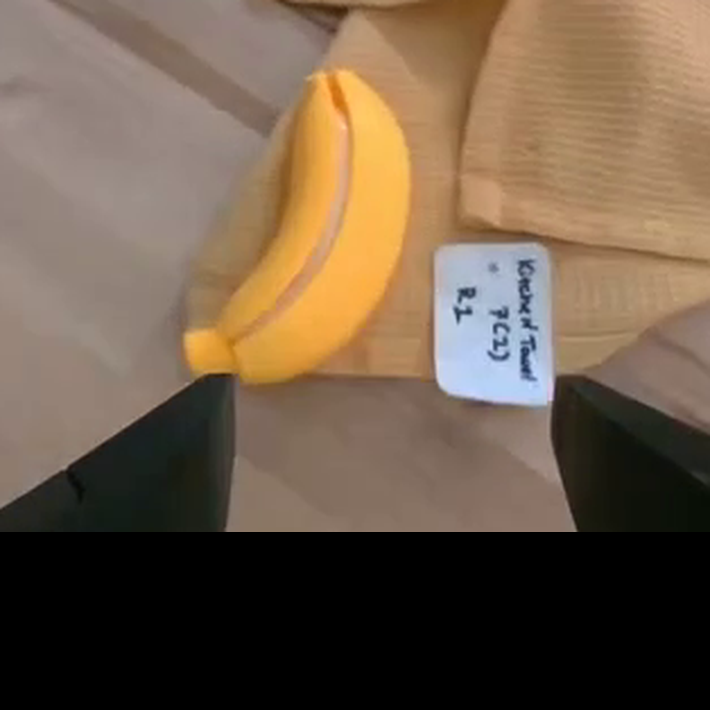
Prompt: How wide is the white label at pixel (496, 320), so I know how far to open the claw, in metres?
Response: Best guess: 0.035 m.

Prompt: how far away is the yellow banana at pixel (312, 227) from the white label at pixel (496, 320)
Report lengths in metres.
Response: I'd say 0.064 m.

